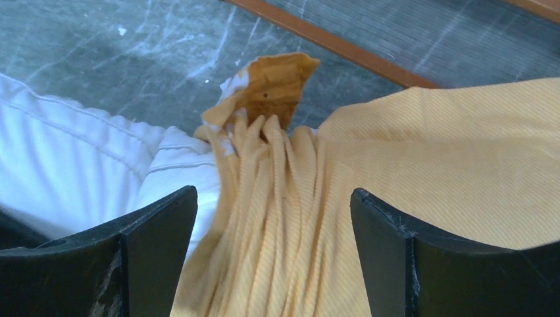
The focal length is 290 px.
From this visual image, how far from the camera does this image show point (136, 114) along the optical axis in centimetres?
40.1

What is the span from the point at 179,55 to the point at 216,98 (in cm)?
8.5

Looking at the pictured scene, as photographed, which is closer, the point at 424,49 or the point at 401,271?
the point at 401,271

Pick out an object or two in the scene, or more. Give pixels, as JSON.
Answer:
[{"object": "pillow", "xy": [67, 166]}, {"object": "gathered pillowcase", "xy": [430, 152]}]

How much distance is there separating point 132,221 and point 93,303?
3.0 centimetres

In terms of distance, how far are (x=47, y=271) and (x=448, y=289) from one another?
82 millimetres

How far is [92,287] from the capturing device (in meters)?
0.069

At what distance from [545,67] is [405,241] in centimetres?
45.6

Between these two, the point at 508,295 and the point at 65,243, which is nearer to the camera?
the point at 508,295

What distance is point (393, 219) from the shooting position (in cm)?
9.7

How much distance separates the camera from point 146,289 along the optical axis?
95 mm

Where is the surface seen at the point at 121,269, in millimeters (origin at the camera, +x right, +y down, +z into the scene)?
(-46, 32, 80)

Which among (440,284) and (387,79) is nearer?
(440,284)

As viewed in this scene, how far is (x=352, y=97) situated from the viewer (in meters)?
0.388

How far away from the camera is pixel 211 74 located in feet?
1.319

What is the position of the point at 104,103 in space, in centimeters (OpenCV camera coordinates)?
(-25.8, -7.7, 40.5)

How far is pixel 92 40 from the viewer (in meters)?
0.417

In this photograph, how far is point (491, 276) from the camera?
0.162 feet
